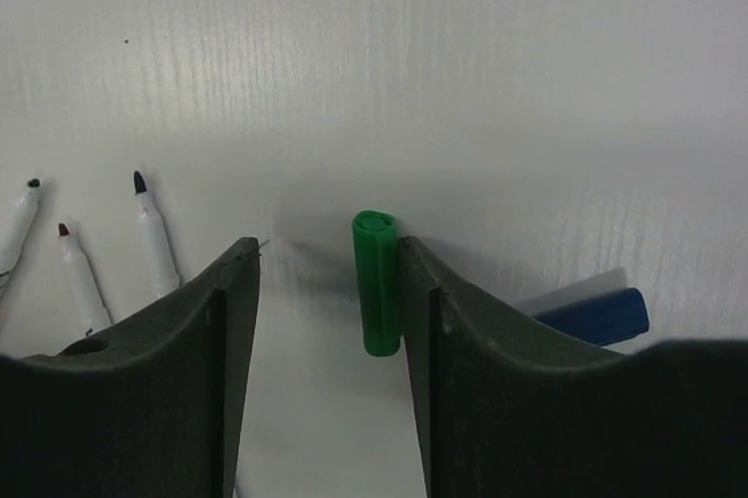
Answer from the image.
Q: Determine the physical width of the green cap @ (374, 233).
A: Roughly 1.1 cm.
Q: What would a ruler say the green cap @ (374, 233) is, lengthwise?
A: It measures roughly 4.4 cm.
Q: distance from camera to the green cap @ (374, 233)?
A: It's 14.1 cm away.
